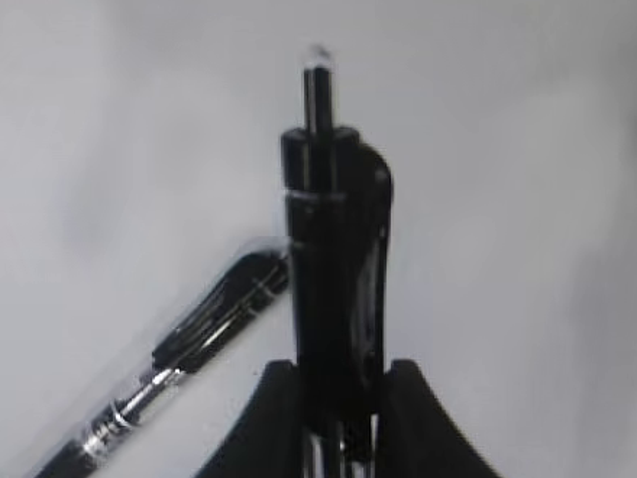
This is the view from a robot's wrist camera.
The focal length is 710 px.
**Question:** Tell me the distance from the camera to the spot at pixel (517, 433). Use a full sentence.
**Answer:** The camera sees the spot at pixel (517, 433) at a depth of 0.217 m.

**Question:** what depth is the spot at pixel (270, 422) at
Use a full sentence.
**Answer:** Measured from the camera, the spot at pixel (270, 422) is 0.094 m away.

**Question:** is the spot at pixel (366, 428) more distant from the lens than the spot at pixel (76, 180)
**Answer:** no

**Question:** How far does the spot at pixel (270, 422) sit from the spot at pixel (76, 180)? Use a full sentence.
**Answer:** Measured point to point, the spot at pixel (76, 180) and the spot at pixel (270, 422) are 0.143 m apart.

**Question:** Can you tell how far the spot at pixel (497, 275) is from the camera? Use a full sentence.
**Answer:** Looking through the camera, the spot at pixel (497, 275) is about 0.210 m away.

**Question:** what depth is the spot at pixel (568, 183) at
Use a full sentence.
**Answer:** The range from the camera to the spot at pixel (568, 183) is 0.204 m.

**Question:** Please tell me the depth of the spot at pixel (584, 409) as seen from the camera. Use a full sentence.
**Answer:** Along the camera's viewing axis, the spot at pixel (584, 409) is 0.215 m out.

